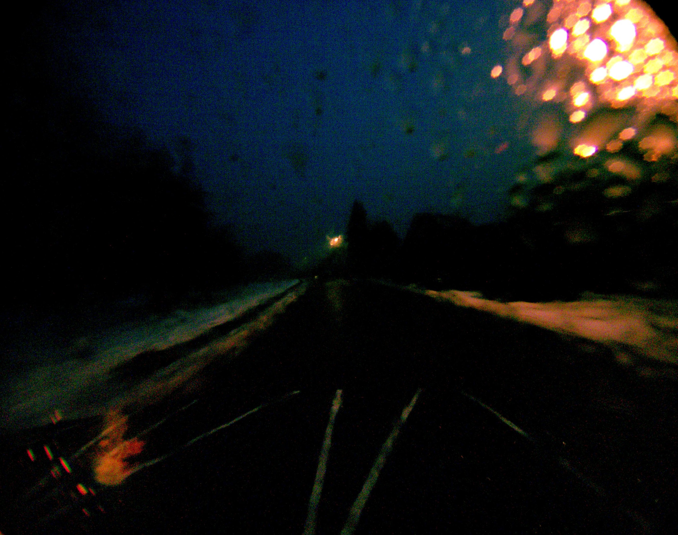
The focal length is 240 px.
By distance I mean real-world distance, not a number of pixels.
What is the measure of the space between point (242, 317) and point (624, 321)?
11603 millimetres

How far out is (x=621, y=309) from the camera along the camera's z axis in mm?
8229

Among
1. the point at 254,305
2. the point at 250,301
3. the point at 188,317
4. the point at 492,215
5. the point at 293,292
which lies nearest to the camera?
the point at 492,215

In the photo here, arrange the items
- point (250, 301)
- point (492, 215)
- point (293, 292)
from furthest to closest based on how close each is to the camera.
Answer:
point (293, 292) > point (250, 301) > point (492, 215)

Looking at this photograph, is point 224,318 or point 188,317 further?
point 188,317

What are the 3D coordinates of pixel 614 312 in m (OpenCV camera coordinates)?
(9.38, 1.45, 8.13)

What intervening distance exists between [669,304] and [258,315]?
47.4 ft

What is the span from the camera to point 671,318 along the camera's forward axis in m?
7.04

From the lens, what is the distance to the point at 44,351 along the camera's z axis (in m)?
6.68

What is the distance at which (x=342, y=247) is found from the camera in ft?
237

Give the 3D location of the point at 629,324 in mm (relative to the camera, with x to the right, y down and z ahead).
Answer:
(7676, 1441, 6329)

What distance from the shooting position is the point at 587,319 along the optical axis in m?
6.79

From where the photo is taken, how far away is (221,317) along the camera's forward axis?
318 inches

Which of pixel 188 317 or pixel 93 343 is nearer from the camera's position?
pixel 93 343

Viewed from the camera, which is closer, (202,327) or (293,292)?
(202,327)

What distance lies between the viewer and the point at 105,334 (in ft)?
27.8

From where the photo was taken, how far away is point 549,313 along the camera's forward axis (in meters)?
7.72

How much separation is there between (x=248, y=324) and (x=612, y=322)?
10.3 m

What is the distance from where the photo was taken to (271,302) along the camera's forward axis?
11.7 metres

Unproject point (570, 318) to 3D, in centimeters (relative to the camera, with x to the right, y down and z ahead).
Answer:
(670, 140, 694)

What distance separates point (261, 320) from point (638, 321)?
10.8 m

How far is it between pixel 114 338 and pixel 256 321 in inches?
157

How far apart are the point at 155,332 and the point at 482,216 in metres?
8.49
